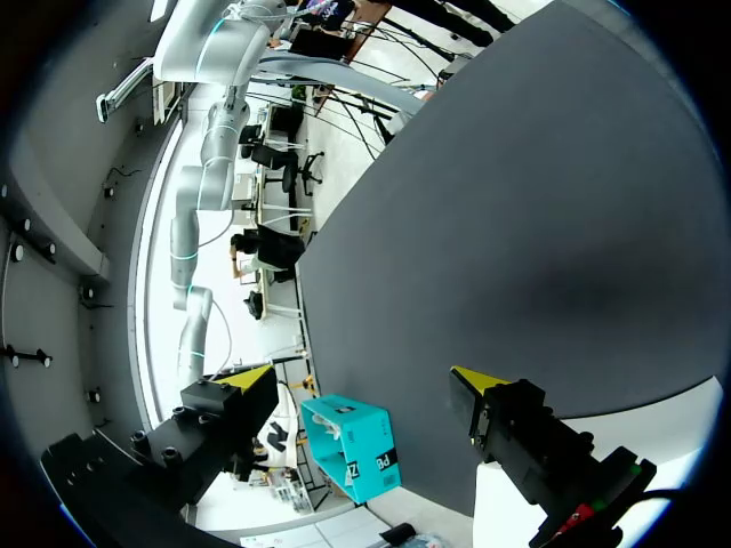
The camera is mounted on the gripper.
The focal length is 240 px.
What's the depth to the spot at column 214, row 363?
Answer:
about 268 cm
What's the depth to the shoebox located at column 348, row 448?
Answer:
about 52 cm
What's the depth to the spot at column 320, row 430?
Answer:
about 86 cm
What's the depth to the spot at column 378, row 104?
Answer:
about 132 cm
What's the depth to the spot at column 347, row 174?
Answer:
about 237 cm
